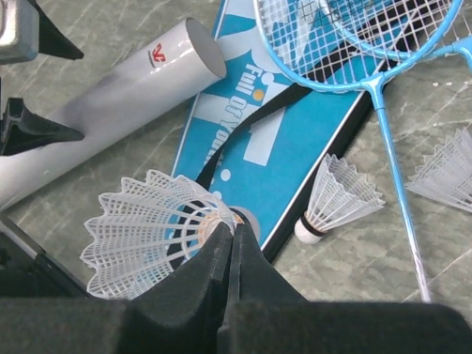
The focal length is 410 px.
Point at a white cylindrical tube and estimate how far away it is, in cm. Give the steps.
Position in the image: (177, 65)
Opposite edges: (70, 102), (100, 150)
Span in pixels = sqrt((100 - 70)^2 + (150 - 102)^2) = 57 px
Actual span ≈ 5.8 cm
Depth = focal length * actual span / span in pixels = 410 * 5.8 / 57 = 41.7 cm
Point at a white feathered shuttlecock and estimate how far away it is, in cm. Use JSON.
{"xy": [454, 180], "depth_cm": 29.8}
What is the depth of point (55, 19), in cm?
56.6
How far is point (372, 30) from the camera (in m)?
0.36
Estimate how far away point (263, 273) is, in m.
0.09
